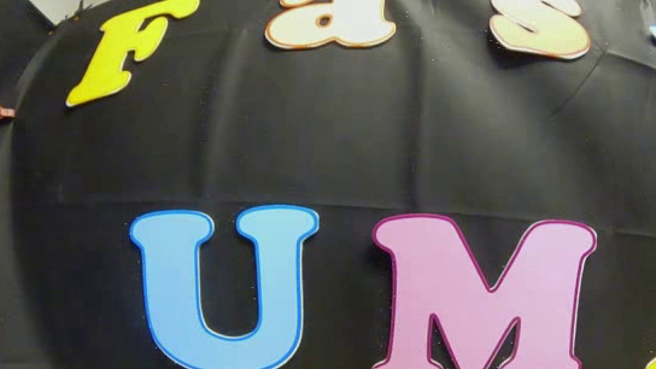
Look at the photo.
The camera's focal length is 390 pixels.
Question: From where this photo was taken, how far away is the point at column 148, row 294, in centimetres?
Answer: It's 58.4 centimetres away.

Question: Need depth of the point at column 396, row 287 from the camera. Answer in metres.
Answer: Its depth is about 0.532 metres.

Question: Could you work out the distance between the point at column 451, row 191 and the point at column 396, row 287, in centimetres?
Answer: About 18.5 centimetres, straight-line.

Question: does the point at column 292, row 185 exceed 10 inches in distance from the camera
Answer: yep

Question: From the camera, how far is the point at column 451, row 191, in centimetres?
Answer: 56.1 centimetres or so.

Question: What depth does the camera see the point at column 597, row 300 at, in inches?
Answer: 19.0 inches.

